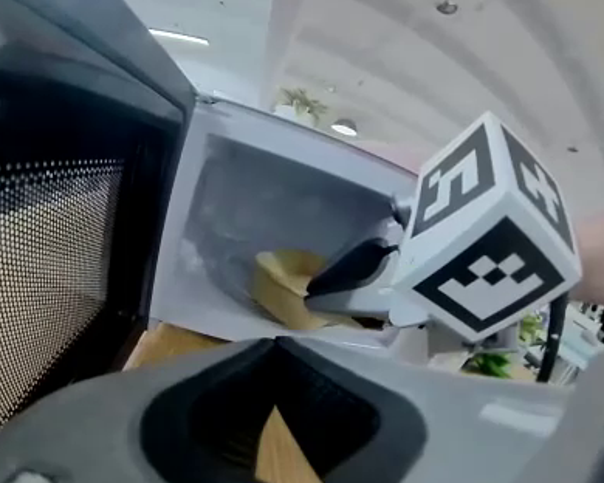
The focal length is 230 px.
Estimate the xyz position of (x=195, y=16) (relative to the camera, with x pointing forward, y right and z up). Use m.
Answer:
(2.669, -1.699, 3.836)

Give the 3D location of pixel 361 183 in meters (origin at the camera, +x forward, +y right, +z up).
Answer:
(0.213, 0.056, 0.054)

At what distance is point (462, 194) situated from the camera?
0.09 meters

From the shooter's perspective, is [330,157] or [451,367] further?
[451,367]

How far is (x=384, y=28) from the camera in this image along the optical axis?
2.52 m

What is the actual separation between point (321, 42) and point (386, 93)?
1.71 m

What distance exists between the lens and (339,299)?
183 mm

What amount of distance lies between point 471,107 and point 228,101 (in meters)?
5.23

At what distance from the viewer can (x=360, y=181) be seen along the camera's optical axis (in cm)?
21.2

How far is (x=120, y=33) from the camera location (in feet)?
0.15

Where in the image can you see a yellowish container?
(281, 282)

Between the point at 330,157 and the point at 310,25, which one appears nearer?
the point at 330,157

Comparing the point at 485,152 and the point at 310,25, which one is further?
the point at 310,25

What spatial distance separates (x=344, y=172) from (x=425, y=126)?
598.2cm

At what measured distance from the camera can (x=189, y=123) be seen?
160 millimetres

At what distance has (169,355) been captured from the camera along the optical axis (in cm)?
20.3

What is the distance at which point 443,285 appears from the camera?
3.74 inches

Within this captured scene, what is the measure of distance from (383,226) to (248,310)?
16.9cm
